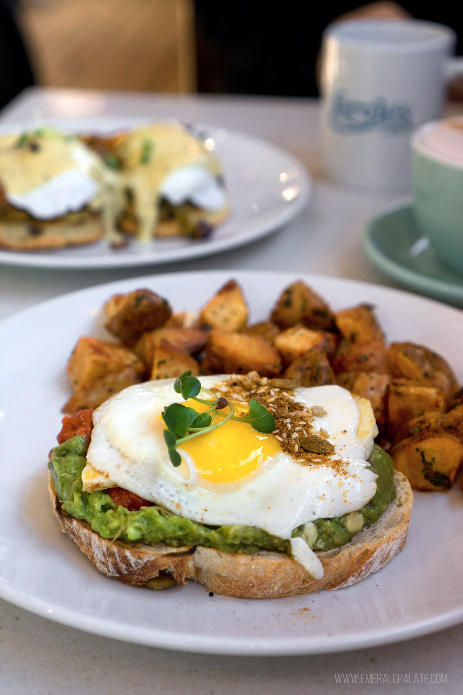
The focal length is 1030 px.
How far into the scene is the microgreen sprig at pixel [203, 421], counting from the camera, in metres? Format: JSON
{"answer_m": 0.359}
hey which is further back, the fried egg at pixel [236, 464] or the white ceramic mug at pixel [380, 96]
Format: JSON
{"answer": "white ceramic mug"}
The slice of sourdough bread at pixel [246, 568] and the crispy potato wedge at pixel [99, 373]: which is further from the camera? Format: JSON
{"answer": "crispy potato wedge"}
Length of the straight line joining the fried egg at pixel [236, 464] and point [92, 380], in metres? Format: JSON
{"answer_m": 0.101}
